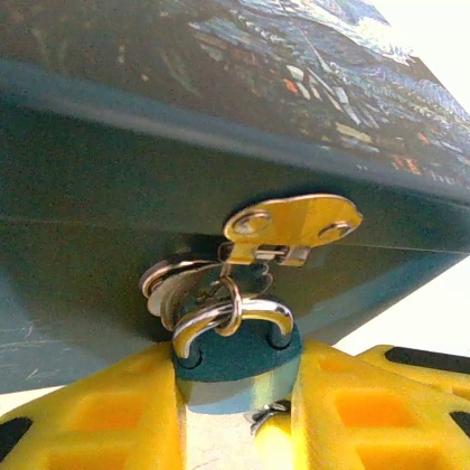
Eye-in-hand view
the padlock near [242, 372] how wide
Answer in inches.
0.9 inches
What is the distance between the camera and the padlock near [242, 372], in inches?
3.0 inches
